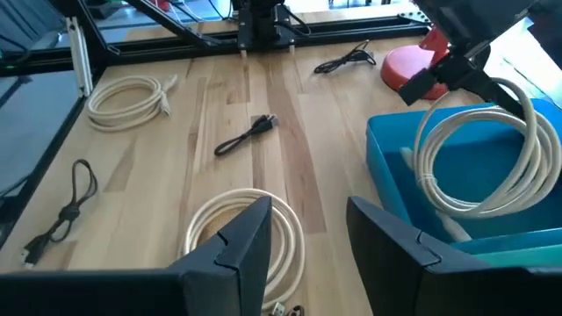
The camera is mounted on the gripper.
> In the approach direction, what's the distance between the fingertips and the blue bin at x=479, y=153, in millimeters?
Roughly 296 millimeters.
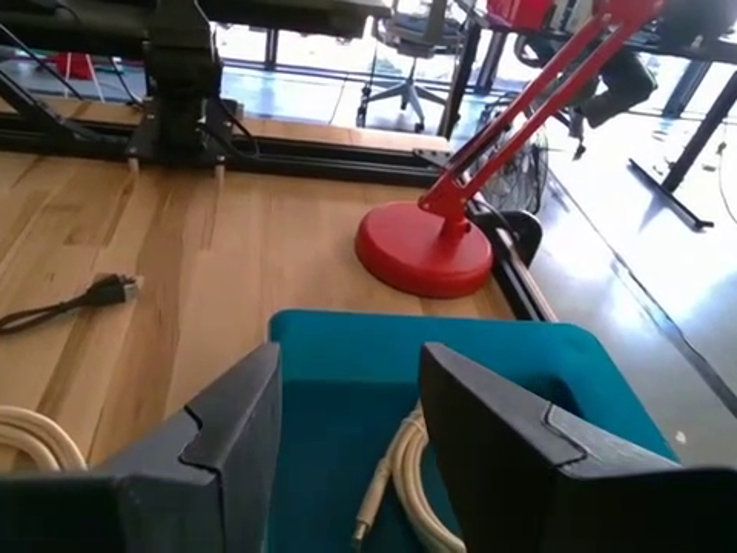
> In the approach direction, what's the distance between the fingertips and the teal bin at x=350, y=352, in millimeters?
Roughly 247 millimeters.
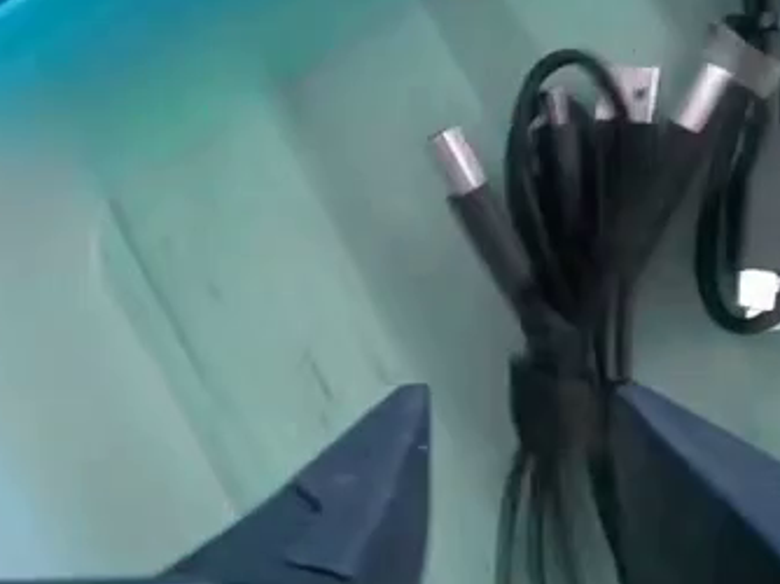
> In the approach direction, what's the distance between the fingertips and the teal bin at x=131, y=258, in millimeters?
Roughly 80 millimeters.
